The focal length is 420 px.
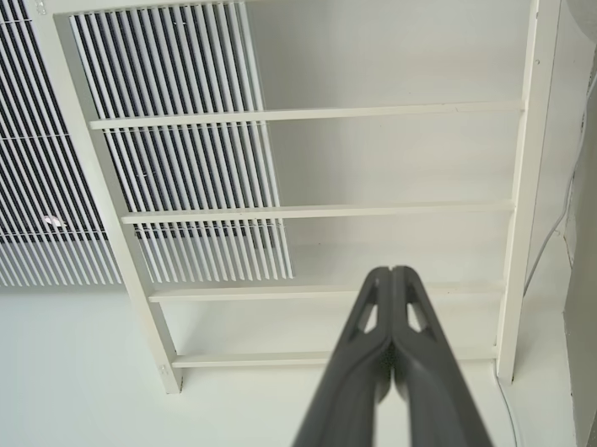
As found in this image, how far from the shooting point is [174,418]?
3.591 ft

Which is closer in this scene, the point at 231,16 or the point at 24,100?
the point at 231,16

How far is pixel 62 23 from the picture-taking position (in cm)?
80.3

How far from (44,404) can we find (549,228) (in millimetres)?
1419

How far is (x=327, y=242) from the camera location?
1.13m

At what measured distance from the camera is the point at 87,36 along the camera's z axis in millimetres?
833

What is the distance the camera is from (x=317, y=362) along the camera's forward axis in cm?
103.0

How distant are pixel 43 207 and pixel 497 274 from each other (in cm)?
120.9

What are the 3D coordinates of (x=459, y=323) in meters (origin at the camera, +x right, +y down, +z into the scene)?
(0.407, 0.254, 0.987)

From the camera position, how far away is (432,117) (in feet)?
3.12

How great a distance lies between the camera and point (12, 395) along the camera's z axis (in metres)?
1.22

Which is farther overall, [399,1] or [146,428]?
[146,428]

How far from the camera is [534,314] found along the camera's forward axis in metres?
0.96

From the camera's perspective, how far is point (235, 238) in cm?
101.7

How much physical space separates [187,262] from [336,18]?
0.66m

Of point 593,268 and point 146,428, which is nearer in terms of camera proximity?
point 593,268

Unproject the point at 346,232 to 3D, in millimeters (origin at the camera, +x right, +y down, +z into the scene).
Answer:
(128, 24, 1106)

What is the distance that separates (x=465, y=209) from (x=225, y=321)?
2.260 ft

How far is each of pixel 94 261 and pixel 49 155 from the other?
1.001 ft

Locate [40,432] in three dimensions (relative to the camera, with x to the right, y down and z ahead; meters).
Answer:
(-0.666, 0.545, 1.157)

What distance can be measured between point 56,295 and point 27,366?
0.667ft
